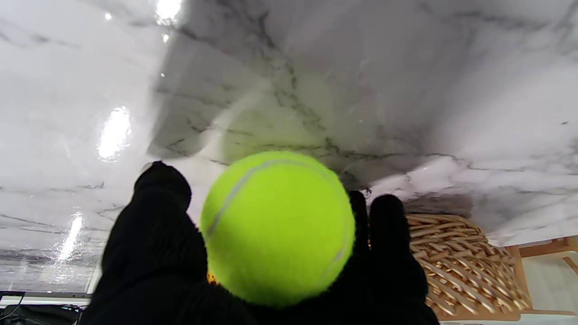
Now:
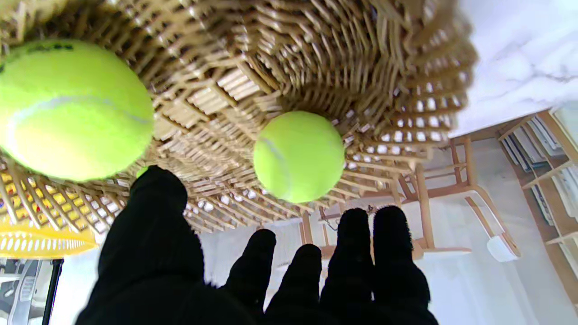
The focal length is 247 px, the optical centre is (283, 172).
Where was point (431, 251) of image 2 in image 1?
[530, 312]
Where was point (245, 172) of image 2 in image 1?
hidden
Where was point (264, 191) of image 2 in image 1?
hidden
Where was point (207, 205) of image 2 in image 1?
hidden
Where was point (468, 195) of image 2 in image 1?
[566, 255]
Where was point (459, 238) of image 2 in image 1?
[560, 301]
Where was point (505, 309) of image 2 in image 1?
out of view
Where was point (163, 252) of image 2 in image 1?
on the gripper
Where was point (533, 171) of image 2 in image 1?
out of view
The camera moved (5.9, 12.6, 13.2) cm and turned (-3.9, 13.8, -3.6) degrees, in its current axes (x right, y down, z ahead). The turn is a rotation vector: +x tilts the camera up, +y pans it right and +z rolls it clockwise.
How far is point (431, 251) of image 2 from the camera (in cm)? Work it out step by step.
In image 1: (530, 312)
Lens distortion: too large to triangulate
Estimated depth ≈ 51.7 cm
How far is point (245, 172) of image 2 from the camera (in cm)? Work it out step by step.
In image 1: hidden, so can't triangulate
Estimated depth ≈ 25.5 cm
